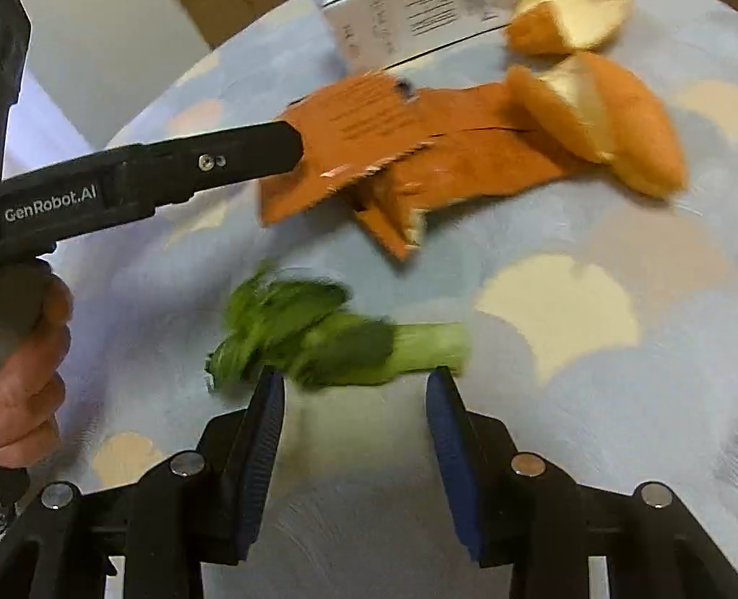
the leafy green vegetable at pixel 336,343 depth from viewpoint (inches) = 6
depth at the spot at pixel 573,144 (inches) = 6
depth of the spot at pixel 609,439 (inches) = 5
